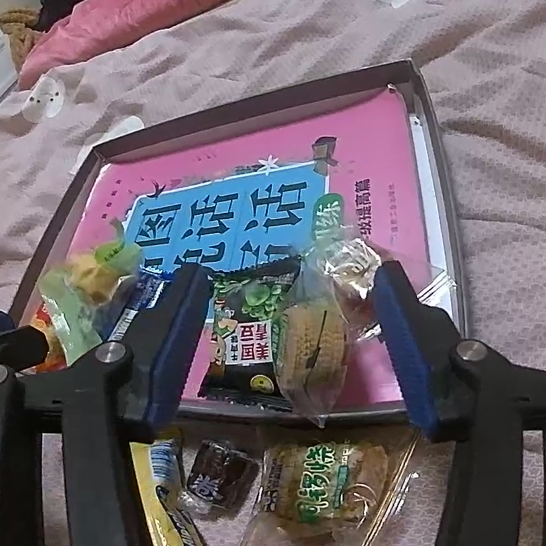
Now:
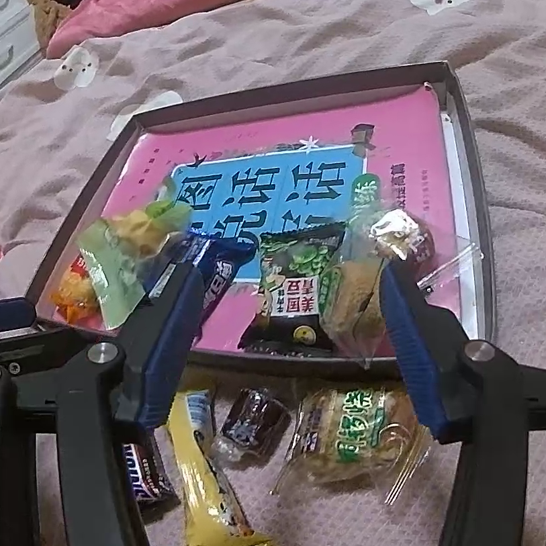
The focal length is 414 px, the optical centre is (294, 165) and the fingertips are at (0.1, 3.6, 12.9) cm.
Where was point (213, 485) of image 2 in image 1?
[177, 542]
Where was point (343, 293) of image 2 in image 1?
[290, 345]
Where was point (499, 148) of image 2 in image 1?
[474, 151]
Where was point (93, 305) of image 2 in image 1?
[59, 353]
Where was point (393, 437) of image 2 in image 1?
[356, 499]
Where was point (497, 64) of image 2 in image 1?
[468, 56]
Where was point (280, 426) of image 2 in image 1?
[246, 477]
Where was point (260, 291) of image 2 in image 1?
[213, 337]
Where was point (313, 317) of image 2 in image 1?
[268, 366]
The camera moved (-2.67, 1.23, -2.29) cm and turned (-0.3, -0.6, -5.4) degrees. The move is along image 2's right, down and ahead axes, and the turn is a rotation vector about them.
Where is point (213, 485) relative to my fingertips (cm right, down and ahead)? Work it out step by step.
Match in image 1: (177, 542)
Lens distortion: too large to triangulate
Estimated depth ≈ 13.5 cm
Right of the camera ≈ -3.4 cm
Down from the camera ≈ 13.7 cm
Offset = (right, down, depth) - fingertips = (-3.4, 13.7, 13.5) - (0.1, 3.6, 12.9) = (-3.5, 10.1, 0.6) cm
Between the fingers? no
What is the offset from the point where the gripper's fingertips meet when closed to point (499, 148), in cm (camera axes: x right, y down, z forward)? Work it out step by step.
Match in image 1: (474, 151)
Lens distortion: too large to triangulate
Estimated depth ≈ 24.9 cm
Right of the camera ≈ 13.6 cm
Down from the camera ≈ -1.1 cm
Offset = (right, down, depth) - fingertips = (13.6, -1.1, 24.9) - (0.1, 3.6, 12.9) = (13.5, -4.7, 12.0) cm
Between the fingers? no
